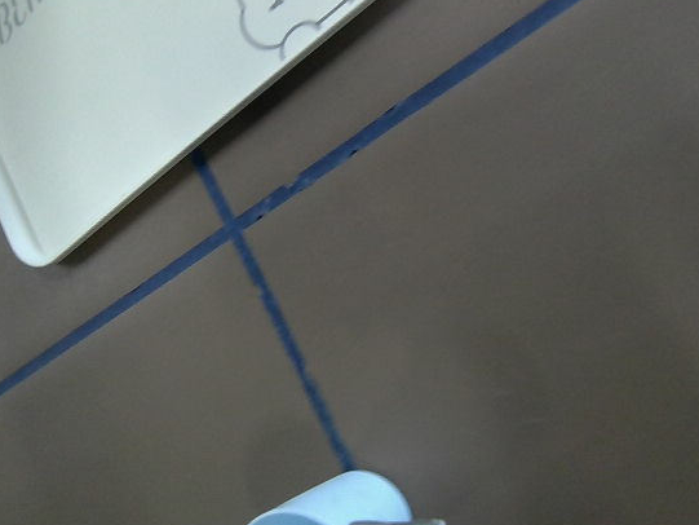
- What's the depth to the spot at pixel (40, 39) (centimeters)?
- About 45.2 centimeters.
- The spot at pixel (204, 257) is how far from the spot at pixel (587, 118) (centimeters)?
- About 24.7 centimeters.
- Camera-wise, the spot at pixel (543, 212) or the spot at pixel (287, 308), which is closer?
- The spot at pixel (543, 212).
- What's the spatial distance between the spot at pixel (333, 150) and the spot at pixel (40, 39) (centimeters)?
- About 26.7 centimeters.
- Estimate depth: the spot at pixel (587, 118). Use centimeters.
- About 29.8 centimeters.
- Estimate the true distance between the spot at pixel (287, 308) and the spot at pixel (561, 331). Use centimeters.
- About 16.1 centimeters.
